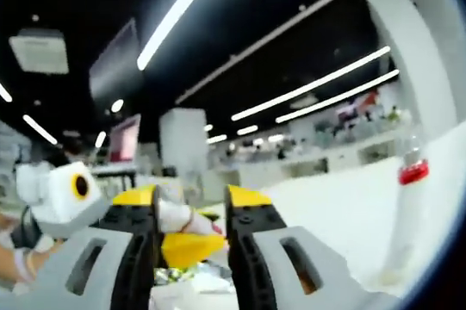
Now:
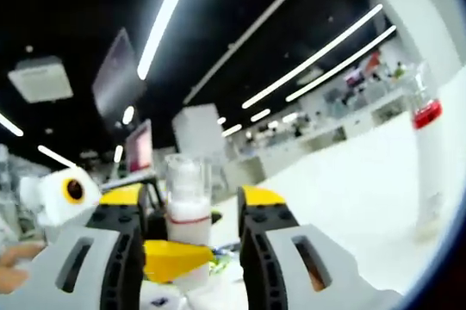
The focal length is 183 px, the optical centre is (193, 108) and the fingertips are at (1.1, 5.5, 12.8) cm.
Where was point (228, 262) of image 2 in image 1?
[197, 272]
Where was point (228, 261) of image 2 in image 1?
[197, 271]
